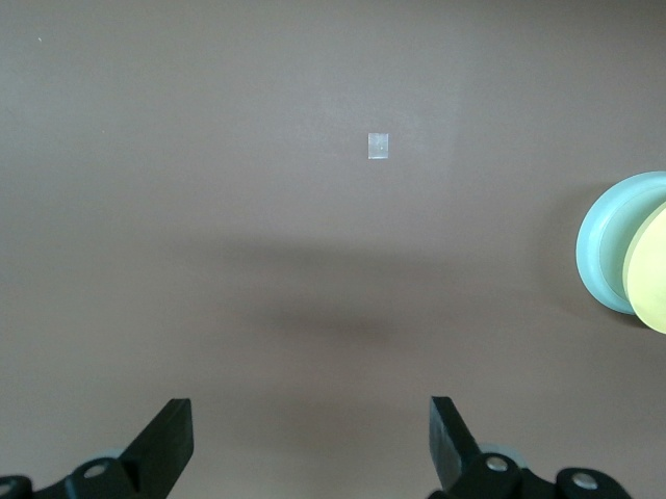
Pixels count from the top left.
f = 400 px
**Question:** How far must the end effector travel sideways and vertically to aim directly at the yellow plate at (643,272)? Answer in centimetres. A rough figure will do. Format: JSON Use signs: + is left and up.
**Answer:** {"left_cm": -34, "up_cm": 2}

**Question:** How far in the gripper's pointing direction does the yellow plate lie beyond the fingertips? Answer in centimetres. A rough figure will do. Format: JSON
**Answer:** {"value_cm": 26}

